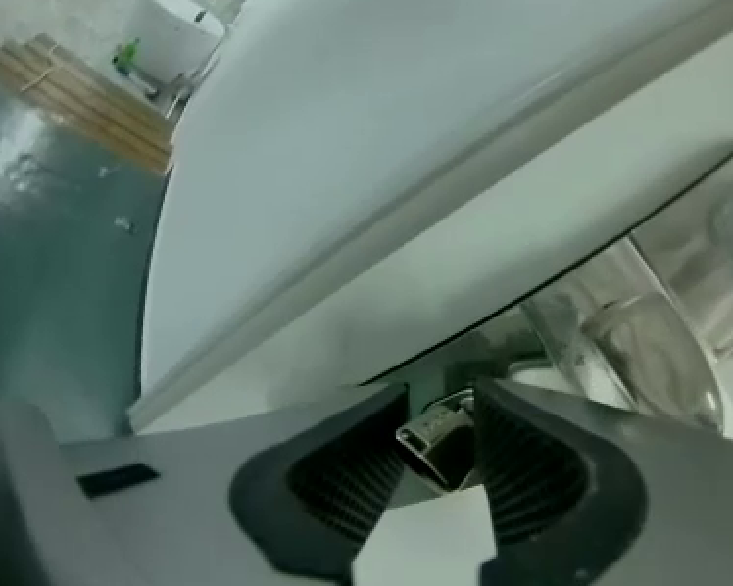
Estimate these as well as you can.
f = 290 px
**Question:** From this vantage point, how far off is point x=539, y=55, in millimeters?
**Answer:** 229 mm

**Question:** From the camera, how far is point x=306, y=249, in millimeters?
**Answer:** 394 mm

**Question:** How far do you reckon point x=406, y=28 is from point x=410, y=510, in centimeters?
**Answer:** 63.9 cm

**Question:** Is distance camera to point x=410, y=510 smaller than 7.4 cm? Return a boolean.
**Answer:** false

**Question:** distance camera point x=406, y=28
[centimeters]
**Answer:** 40.0 cm

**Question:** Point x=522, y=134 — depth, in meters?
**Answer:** 0.201 m

